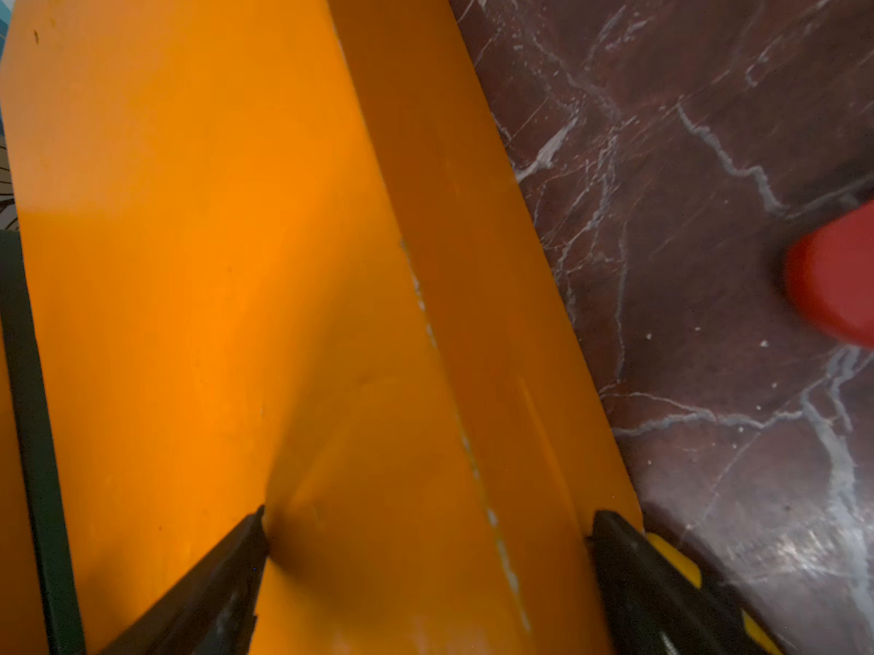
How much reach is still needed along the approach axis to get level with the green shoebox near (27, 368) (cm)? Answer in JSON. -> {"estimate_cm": 14.8}
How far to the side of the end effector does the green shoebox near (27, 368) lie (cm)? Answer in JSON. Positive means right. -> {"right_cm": -27.8}
